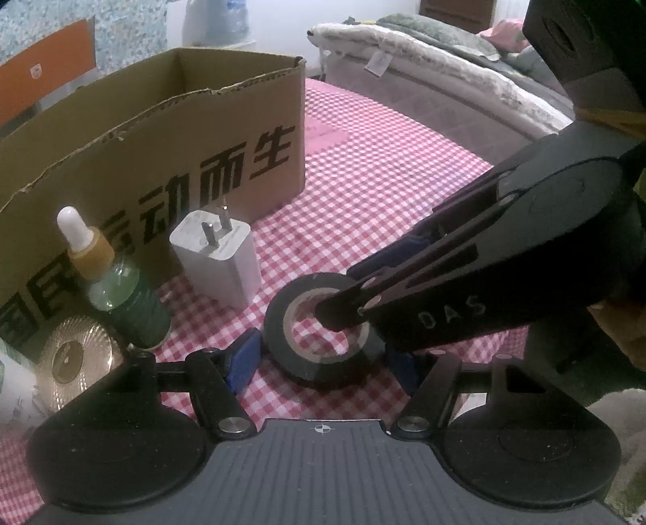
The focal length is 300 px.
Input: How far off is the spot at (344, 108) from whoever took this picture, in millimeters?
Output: Around 359 mm.
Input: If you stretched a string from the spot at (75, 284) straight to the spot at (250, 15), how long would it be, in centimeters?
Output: About 206.1 cm, straight-line.
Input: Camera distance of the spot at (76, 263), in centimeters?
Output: 10.1 cm from the camera.
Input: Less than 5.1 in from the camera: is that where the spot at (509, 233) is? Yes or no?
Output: yes
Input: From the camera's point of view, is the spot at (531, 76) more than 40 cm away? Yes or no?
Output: yes
